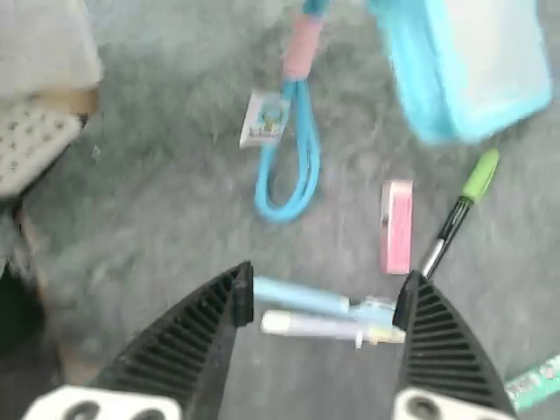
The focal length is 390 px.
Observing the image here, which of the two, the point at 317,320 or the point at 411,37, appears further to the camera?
the point at 317,320

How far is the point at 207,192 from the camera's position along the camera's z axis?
0.25 metres

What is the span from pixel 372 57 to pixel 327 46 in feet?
0.11

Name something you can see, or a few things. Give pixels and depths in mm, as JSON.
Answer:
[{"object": "green-capped marker", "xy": [459, 211], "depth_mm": 285}, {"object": "pink block eraser", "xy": [395, 226], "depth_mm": 263}, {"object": "looped blue strap", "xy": [289, 167], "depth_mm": 261}]

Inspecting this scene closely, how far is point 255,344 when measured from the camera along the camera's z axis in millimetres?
249

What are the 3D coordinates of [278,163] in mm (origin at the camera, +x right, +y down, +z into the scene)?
(-6, -31, 259)

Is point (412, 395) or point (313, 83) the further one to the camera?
point (313, 83)

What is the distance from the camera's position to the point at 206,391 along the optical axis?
0.279 feet

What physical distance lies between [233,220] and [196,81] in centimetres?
9.1

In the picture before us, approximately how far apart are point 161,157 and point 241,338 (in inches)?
4.83

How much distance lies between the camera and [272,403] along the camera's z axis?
24.9cm

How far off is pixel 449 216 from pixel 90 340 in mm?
247

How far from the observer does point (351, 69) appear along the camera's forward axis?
10.84 inches

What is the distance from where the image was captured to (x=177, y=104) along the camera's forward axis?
0.25 metres

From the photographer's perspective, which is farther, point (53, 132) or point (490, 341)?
point (490, 341)

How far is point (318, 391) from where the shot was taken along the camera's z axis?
256 mm

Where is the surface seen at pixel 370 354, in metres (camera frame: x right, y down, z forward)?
(0.055, 0.097, 0.265)

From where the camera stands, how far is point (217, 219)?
0.25 metres
